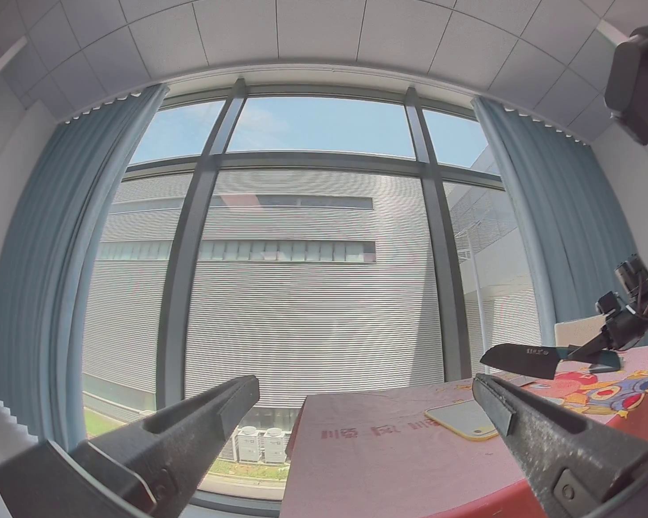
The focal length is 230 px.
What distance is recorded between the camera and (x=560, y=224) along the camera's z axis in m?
1.104

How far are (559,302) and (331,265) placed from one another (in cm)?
136.2

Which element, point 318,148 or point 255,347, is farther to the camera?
point 318,148

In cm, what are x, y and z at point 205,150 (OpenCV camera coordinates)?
(-78.0, -70.3, 136.1)

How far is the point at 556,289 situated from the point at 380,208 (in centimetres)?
120.1

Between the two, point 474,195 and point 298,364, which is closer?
point 298,364

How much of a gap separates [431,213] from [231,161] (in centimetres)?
133.5

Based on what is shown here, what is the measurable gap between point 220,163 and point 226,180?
0.134 meters

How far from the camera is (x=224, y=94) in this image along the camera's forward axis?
1679 millimetres

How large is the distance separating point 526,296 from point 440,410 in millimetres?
1338

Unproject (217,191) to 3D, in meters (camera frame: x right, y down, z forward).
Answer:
(-0.698, -0.440, 1.433)

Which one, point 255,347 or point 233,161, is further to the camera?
point 233,161

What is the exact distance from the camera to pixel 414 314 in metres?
1.181

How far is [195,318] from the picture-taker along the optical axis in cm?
117.6

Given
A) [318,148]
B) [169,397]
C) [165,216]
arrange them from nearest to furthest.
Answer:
1. [169,397]
2. [165,216]
3. [318,148]

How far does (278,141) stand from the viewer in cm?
157.2

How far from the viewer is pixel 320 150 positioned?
1.536 metres

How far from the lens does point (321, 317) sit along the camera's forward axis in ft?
3.874

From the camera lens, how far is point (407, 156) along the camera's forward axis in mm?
1536

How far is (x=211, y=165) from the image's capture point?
1.397 metres

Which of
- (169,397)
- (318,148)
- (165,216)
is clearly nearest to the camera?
(169,397)

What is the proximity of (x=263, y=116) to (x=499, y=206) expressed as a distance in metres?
1.970

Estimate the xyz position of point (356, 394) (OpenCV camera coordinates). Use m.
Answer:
(0.092, 0.419, 0.639)
